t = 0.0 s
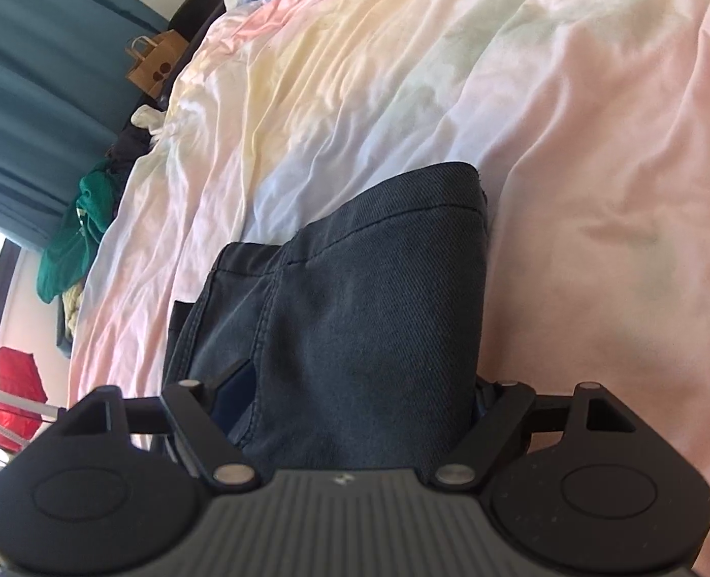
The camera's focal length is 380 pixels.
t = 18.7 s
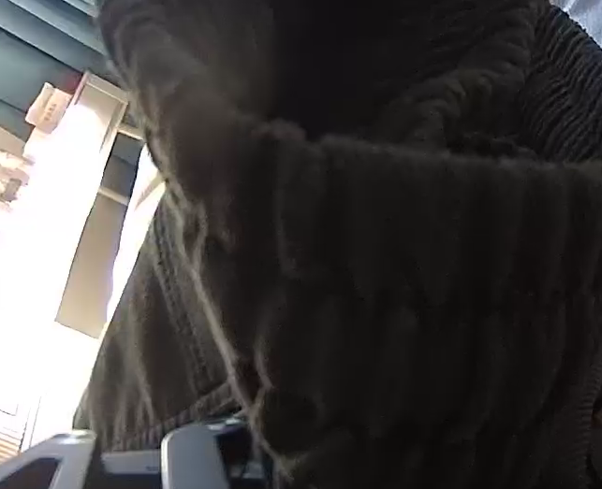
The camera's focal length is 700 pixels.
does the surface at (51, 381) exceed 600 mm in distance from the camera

Yes.

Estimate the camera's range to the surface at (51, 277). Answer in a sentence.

In this image, the depth of the surface at (51, 277) is roughly 1592 mm.

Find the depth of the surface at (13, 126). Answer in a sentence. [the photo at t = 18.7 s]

The distance from the camera to the surface at (13, 126) is 2238 mm.

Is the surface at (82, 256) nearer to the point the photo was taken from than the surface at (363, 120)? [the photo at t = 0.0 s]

No.

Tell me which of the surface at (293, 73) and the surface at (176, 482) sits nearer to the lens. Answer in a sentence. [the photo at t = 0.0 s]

Of the surface at (293, 73) and the surface at (176, 482), the shallower in depth is the surface at (176, 482).

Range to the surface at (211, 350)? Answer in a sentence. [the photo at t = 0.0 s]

Relative to the camera, the surface at (211, 350) sits at a depth of 219 mm.

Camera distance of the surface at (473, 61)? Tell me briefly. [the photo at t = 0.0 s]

The surface at (473, 61) sits 214 mm from the camera.

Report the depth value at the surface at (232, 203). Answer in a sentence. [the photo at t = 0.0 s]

The distance between the lens and the surface at (232, 203) is 352 mm.

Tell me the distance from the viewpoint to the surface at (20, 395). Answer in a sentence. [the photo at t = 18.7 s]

From the look of it, the surface at (20, 395) is 1377 mm from the camera.

